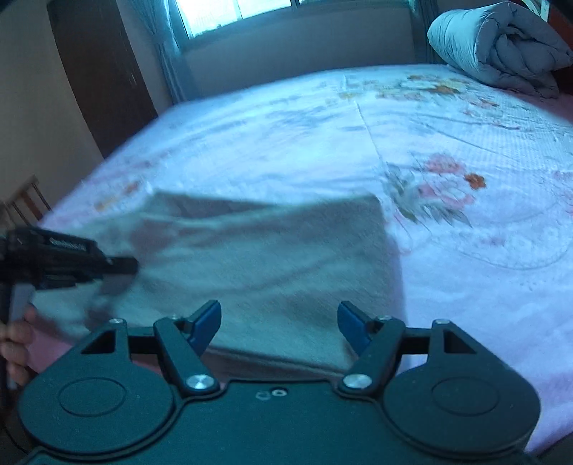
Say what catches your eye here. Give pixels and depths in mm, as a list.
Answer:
- floral bed (465, 250): 191 mm

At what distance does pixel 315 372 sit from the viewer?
131 millimetres

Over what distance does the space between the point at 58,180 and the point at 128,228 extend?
2.27 m

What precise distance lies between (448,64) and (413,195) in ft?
3.72

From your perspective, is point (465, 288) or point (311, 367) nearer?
point (311, 367)

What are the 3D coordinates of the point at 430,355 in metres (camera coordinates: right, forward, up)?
(0.043, 0.063, -0.032)

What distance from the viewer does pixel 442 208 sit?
0.23 metres

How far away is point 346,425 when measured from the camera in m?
0.04

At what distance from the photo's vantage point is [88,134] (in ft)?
6.30

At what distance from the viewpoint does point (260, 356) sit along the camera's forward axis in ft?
0.48

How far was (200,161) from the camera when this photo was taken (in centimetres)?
50.3

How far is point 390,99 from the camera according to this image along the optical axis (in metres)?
0.53

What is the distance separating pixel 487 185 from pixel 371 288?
0.21 m

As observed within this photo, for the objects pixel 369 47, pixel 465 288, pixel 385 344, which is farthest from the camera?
pixel 369 47

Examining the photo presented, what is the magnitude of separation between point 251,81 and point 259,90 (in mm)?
675

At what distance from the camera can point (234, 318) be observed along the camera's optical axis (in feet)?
0.62

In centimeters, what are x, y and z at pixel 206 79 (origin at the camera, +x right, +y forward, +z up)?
(-52.8, 157.9, 116.6)

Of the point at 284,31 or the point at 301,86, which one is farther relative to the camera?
the point at 284,31
